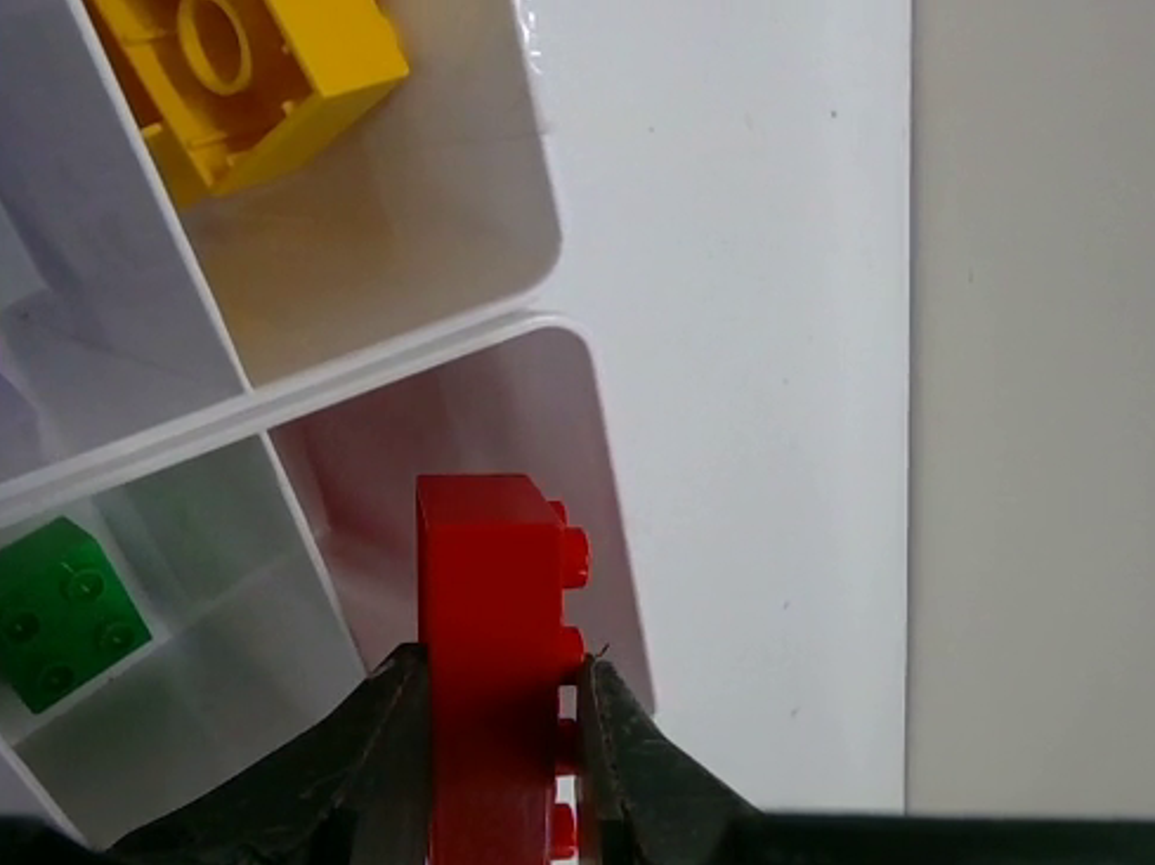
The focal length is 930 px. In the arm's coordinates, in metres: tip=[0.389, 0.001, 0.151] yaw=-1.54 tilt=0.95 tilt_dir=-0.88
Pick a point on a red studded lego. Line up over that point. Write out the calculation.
Red studded lego: at (490, 589)
Where the gripper would land: (503, 674)
Gap right in the picture: about -0.007 m
Gap up in the picture: about 0.018 m
Picture right, in the arm's axes = (cos(yaw), sin(yaw)) = (cos(-1.54), sin(-1.54)) = (0.031, -1.000)
Picture up, in the arm's axes = (-sin(yaw), cos(yaw)) = (1.000, 0.031)
Move = gap right * picture right + gap up * picture up = -0.007 * (0.031, -1.000) + 0.018 * (1.000, 0.031) = (0.018, 0.008) m
Goal = tip + move = (0.389, 0.001) + (0.018, 0.008) = (0.407, 0.009) m
Length of the move = sqrt(0.018^2 + 0.008^2) = 0.01970 m
Lined up before moving (within 0.02 m)? 0.01970 < 0.02, so yes
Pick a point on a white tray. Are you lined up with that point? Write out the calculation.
White tray: at (400, 362)
Where the gripper would land: (503, 674)
Gap right in the picture: about -0.007 m
Gap up in the picture: about 0.049 m
Picture right, in the arm's axes = (cos(yaw), sin(yaw)) = (cos(-1.54), sin(-1.54)) = (0.031, -1.000)
Picture up, in the arm's axes = (-sin(yaw), cos(yaw)) = (1.000, 0.031)
Move = gap right * picture right + gap up * picture up = -0.007 * (0.031, -1.000) + 0.049 * (1.000, 0.031) = (0.049, 0.009) m
Goal = tip + move = (0.389, 0.001) + (0.049, 0.009) = (0.438, 0.010) m
Length of the move = sqrt(0.049^2 + 0.009^2) = 0.050 m
Lined up (within 0.02 m)? 0.050 >= 0.02, so no
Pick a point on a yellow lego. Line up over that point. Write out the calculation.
Yellow lego: at (246, 67)
Where the gripper would land: (503, 674)
Gap right in the picture: about -0.016 m
Gap up in the picture: about 0.089 m
Picture right, in the arm's axes = (cos(yaw), sin(yaw)) = (cos(-1.54), sin(-1.54)) = (0.031, -1.000)
Picture up, in the arm's axes = (-sin(yaw), cos(yaw)) = (1.000, 0.031)
Move = gap right * picture right + gap up * picture up = -0.016 * (0.031, -1.000) + 0.089 * (1.000, 0.031) = (0.089, 0.019) m
Goal = tip + move = (0.389, 0.001) + (0.089, 0.019) = (0.478, 0.020) m
Length of the move = sqrt(0.089^2 + 0.019^2) = 0.091 m
Lined up before moving (within 0.02 m)? 0.091 >= 0.02, so no
